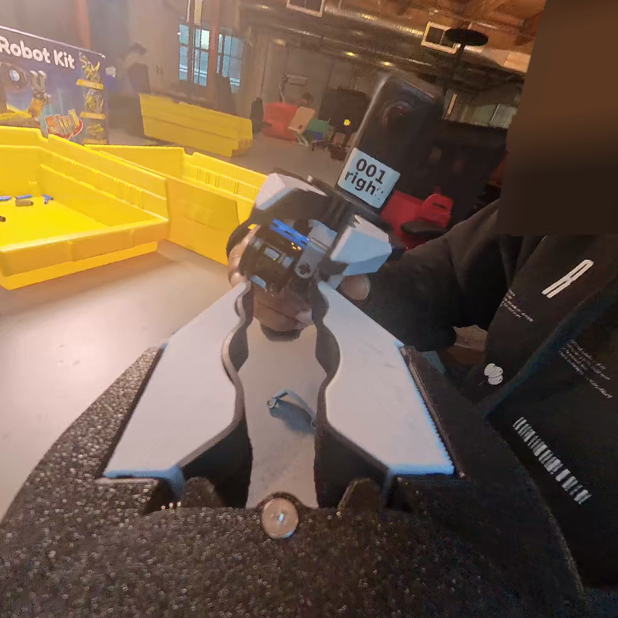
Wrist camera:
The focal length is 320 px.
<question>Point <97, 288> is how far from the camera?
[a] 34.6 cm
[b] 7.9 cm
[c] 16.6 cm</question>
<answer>a</answer>
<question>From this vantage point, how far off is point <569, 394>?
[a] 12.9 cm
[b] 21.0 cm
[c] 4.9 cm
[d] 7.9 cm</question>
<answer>b</answer>
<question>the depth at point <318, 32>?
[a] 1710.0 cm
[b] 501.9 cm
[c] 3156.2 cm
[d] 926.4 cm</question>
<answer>b</answer>
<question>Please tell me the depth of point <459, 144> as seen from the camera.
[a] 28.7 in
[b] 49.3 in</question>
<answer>b</answer>
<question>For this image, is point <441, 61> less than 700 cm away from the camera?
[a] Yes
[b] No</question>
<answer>a</answer>
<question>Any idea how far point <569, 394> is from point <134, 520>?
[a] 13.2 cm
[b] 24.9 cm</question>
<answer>b</answer>
